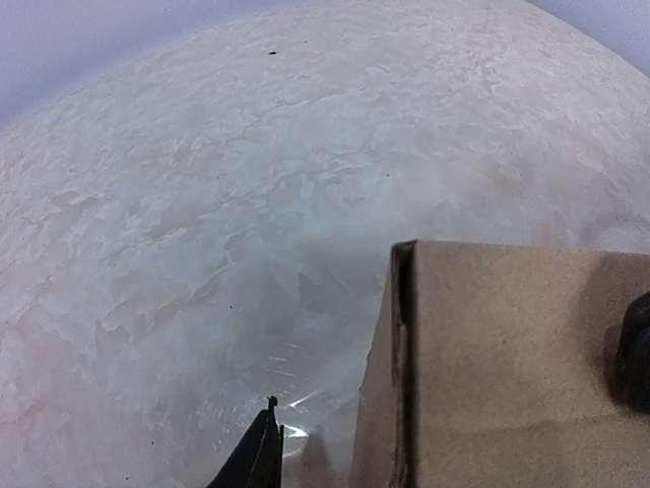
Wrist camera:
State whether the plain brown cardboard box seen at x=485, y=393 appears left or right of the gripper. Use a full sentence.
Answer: The plain brown cardboard box seen at x=485, y=393 is positioned to the gripper's right.
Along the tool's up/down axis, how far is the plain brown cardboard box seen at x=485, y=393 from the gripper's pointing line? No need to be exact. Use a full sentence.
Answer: In the eye-in-hand camera, the up/down gap between the gripper's aim and the plain brown cardboard box seen at x=485, y=393 is 5 centimetres up.
